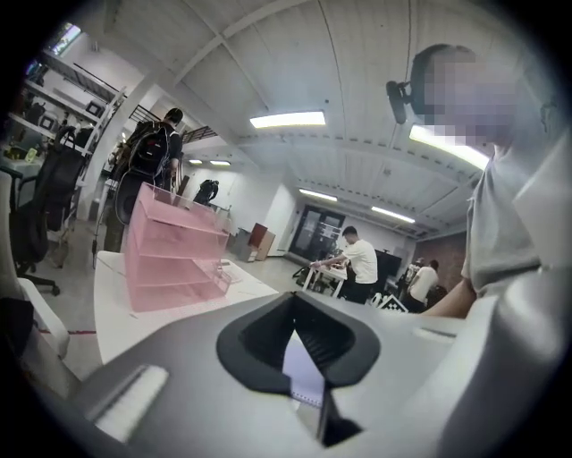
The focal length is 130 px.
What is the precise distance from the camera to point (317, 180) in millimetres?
3890

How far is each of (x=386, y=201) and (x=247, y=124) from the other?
4.017m

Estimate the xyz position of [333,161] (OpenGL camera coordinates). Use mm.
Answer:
(1003, 1444, -2714)

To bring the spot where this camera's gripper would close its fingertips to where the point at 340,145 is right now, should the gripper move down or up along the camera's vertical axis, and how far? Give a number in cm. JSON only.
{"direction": "up", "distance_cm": 145.2}

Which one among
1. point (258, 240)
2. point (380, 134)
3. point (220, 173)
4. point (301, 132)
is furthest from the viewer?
point (220, 173)

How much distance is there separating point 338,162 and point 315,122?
1.468 m

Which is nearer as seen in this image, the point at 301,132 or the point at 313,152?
the point at 301,132

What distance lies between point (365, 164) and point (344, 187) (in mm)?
1313

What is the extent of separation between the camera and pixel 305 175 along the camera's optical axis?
3.927m

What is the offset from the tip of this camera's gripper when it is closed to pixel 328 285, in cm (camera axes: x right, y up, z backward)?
(87.6, -124.1, -264.8)

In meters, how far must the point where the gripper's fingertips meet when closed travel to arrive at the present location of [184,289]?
0.363

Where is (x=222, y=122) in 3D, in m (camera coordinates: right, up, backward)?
(-1.542, 2.464, -2.537)

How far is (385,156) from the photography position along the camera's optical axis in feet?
5.613

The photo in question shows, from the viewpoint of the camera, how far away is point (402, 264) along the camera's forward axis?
148.81 inches

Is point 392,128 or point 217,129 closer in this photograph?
point 392,128

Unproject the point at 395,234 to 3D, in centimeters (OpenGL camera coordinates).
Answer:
(383.8, -28.1, -407.9)

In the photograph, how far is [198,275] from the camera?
1.082 ft

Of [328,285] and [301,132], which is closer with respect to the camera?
[301,132]

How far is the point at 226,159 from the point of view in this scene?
4465mm

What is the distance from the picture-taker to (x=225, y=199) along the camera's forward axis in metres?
4.386

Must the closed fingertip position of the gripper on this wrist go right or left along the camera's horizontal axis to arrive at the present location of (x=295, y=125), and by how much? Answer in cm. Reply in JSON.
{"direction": "right", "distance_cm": 12.2}

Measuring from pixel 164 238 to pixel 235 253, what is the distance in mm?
3514

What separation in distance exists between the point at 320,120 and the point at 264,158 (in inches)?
108.36

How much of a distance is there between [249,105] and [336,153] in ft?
6.191

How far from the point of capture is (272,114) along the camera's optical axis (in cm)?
155.4

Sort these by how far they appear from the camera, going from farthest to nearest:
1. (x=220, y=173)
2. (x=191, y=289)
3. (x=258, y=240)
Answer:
(x=220, y=173)
(x=258, y=240)
(x=191, y=289)

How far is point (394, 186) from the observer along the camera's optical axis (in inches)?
98.08
